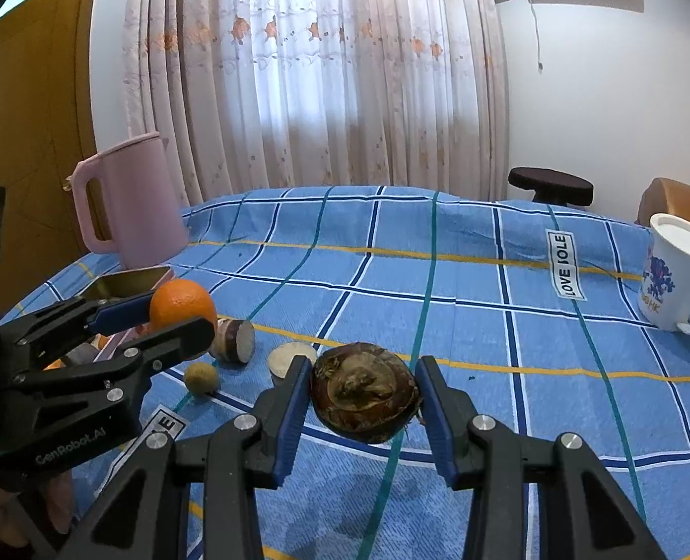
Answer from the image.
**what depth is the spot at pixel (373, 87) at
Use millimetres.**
1228mm

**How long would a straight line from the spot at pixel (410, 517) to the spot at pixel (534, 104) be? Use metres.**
2.583m

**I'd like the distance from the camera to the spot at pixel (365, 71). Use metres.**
1.180m

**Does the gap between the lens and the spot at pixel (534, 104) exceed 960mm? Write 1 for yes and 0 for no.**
1

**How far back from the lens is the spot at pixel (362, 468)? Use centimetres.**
14.4cm

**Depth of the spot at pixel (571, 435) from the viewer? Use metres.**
0.057m

